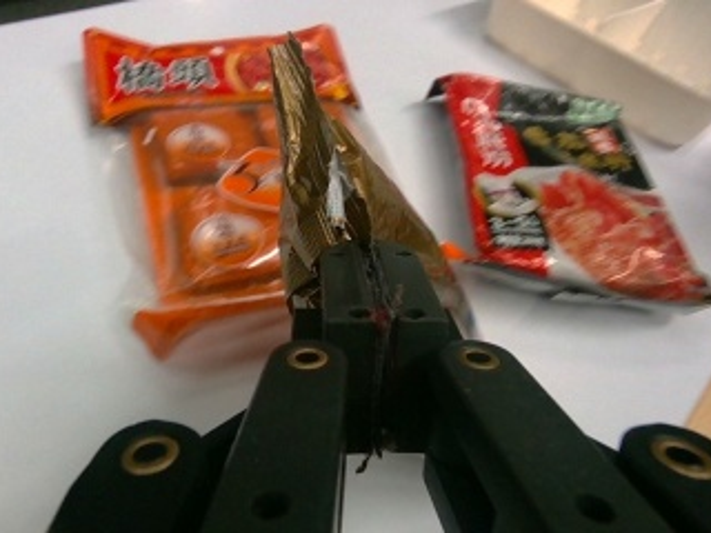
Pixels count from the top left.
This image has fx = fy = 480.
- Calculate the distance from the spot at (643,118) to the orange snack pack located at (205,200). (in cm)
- 37.1 centimeters
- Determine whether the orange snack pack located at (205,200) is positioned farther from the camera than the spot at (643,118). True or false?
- False
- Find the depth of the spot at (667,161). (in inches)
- 16.3 inches
